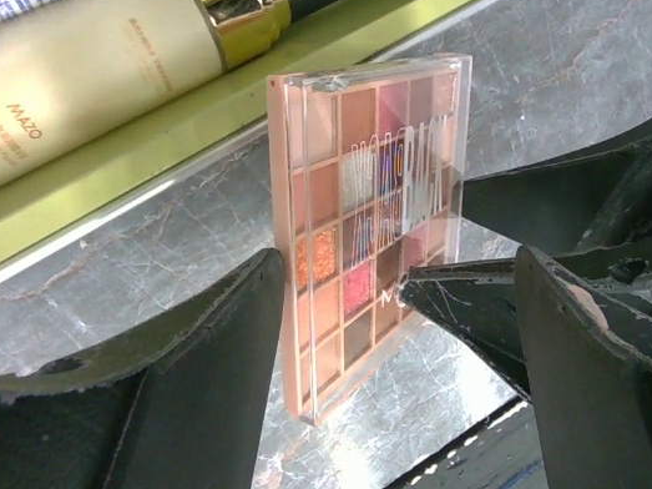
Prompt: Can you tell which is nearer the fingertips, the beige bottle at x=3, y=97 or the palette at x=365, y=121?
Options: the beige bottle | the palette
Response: the palette

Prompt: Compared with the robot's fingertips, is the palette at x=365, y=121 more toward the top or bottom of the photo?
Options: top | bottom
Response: top

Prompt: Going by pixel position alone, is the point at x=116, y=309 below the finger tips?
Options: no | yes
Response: yes

